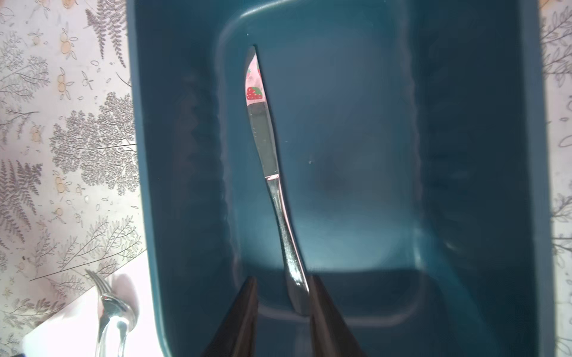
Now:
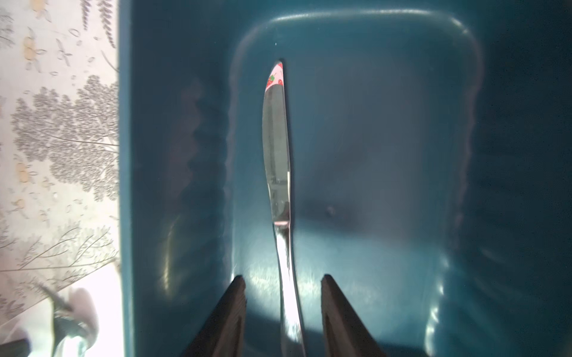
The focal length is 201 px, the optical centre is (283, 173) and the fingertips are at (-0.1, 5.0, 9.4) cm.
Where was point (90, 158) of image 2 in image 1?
[112, 160]
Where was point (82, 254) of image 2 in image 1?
[111, 245]
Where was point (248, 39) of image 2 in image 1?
[225, 34]
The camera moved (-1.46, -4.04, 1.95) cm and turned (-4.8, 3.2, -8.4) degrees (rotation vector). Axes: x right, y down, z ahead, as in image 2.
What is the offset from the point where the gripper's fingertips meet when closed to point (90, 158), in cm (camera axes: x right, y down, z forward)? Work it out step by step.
In image 1: (112, 160)
Lens distortion: small
With the camera's turn undone = (112, 160) rotated by (4.8, -3.2, 8.4) degrees = (94, 114)
Disparity in y = 114 − 158 = -44 px
Pixels from centre = 114 − 173 = -59 px
Depth = (focal length × move down − pixels from centre × move ahead) ÷ disparity = (201 × (-4.04) − (-59) × 1.95) ÷ (-44) = (-812.04 − (-115.05)) ÷ (-44) = -696.99 ÷ (-44) = 15.8 cm
Right of the camera = (x − centre x) × depth ÷ focal length = (90 − 283) × 15.8 ÷ 201 = -15.2 cm
Down from the camera = (y − centre y) × depth ÷ focal length = (158 − 173) × 15.8 ÷ 201 = -1.2 cm
Offset = (right, down, depth) − fingertips = (-15.2, -1.2, 15.8) − (-0.1, 5.0, 9.4) = (-15.1, -6.2, 6.4) cm
Between the fingers? no
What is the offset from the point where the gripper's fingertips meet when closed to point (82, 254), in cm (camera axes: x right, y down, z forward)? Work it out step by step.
In image 1: (111, 245)
Lens distortion: small
With the camera's turn undone = (111, 245) rotated by (4.8, -3.2, 8.4) degrees = (87, 203)
Disparity in y = 203 − 254 = -51 px
Pixels from centre = 203 − 173 = 30 px
Depth = (focal length × move down − pixels from centre × move ahead) ÷ disparity = (201 × (-4.04) − 30 × 1.95) ÷ (-51) = (-812.04 − 58.5) ÷ (-51) = -870.54 ÷ (-51) = 17.1 cm
Right of the camera ≈ -17.2 cm
Down from the camera ≈ 6.5 cm
Offset = (right, down, depth) − fingertips = (-17.2, 6.5, 17.1) − (-0.1, 5.0, 9.4) = (-17.1, 1.5, 7.7) cm
Between the fingers? no
